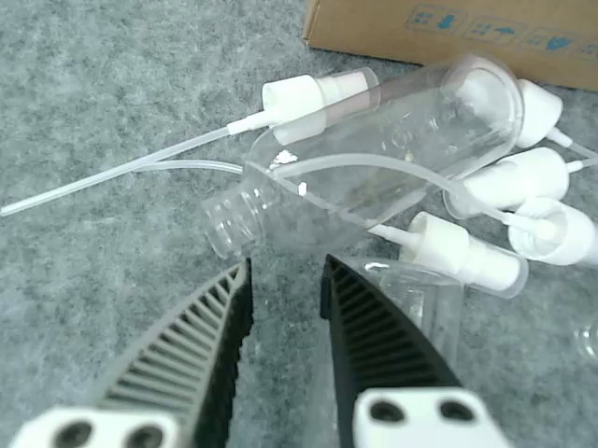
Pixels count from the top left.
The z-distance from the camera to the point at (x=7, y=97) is 0.168 metres.
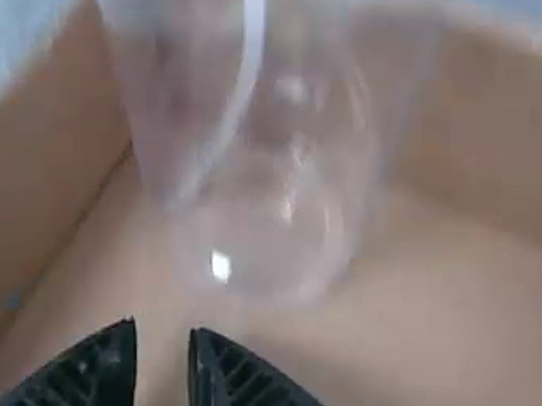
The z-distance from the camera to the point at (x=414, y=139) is 0.168 metres.
